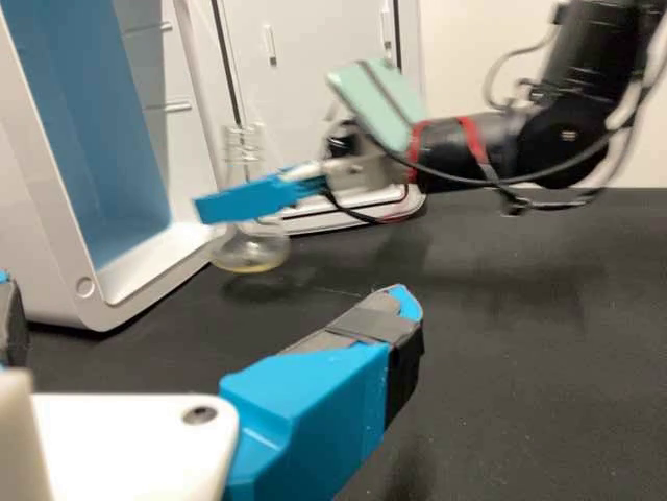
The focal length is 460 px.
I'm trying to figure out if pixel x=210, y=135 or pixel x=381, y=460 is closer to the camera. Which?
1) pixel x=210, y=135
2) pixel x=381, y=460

2

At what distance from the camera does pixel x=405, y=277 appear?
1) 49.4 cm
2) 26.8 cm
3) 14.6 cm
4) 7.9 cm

1

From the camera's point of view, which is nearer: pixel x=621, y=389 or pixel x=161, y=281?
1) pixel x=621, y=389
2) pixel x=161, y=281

1

